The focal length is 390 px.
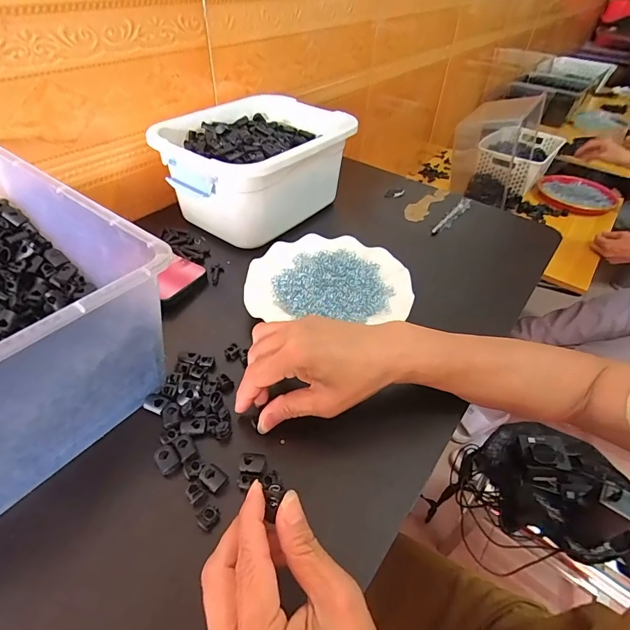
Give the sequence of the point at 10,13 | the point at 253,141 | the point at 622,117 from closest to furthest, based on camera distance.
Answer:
the point at 10,13 < the point at 253,141 < the point at 622,117

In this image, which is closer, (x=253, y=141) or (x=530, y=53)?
(x=253, y=141)

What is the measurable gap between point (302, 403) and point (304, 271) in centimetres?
19.2

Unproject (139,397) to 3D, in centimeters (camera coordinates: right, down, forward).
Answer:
(-15.1, 7.1, 33.7)

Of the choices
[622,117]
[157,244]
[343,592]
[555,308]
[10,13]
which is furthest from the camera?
[622,117]

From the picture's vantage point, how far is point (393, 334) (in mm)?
322

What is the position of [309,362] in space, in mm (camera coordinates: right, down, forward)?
(-4, 35, 290)

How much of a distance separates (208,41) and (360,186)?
0.294 meters

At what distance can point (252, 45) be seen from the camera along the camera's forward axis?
58.7 cm

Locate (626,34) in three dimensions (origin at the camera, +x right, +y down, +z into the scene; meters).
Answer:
(1.631, -1.467, 2.040)

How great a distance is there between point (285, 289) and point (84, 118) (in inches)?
12.04

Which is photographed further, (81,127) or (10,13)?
(81,127)

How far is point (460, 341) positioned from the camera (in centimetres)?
34.6

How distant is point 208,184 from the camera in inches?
17.88

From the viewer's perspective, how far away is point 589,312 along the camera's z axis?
3.260ft

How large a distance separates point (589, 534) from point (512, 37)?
183.6cm

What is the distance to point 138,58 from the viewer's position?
0.468 meters

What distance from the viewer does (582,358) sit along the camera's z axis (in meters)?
0.364

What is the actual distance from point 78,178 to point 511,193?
1100mm

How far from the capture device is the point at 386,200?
0.635 meters

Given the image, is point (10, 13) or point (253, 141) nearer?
point (10, 13)

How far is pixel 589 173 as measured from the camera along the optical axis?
4.450 ft

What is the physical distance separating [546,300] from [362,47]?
0.785 metres
